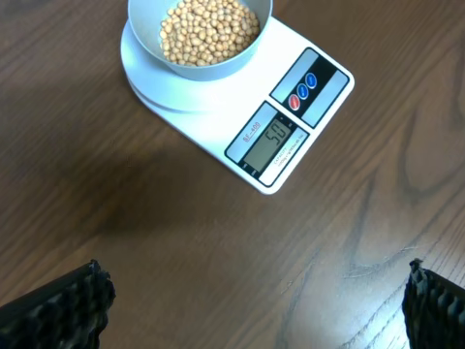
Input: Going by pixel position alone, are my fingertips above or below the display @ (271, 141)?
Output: Below
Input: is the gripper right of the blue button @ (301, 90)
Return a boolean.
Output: False
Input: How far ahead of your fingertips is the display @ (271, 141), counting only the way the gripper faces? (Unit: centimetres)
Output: 21.6 centimetres
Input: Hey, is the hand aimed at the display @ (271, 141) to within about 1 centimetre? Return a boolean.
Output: False
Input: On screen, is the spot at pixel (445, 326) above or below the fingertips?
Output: Below
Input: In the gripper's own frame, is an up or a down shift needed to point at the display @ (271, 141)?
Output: Down
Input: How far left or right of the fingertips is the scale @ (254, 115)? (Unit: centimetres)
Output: 0.5 centimetres to the left
